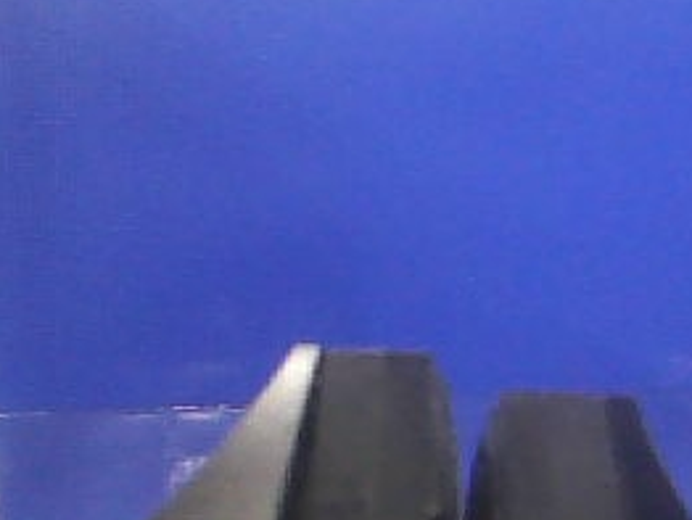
I need to know which is nearer the camera, the spot at pixel 431,320 or the spot at pixel 529,450. the spot at pixel 529,450
Camera-wise, the spot at pixel 566,465 or the spot at pixel 138,91, which is closer? the spot at pixel 566,465
Depth estimate for the spot at pixel 587,428, please. 10.7 centimeters
How much distance separates the camera from the spot at pixel 233,233? 45.9 centimeters
distance the spot at pixel 529,450 and the spot at pixel 233,233 36.0 centimeters
Any idea how far the spot at pixel 138,91 is from the spot at pixel 96,257? 6.2 centimeters
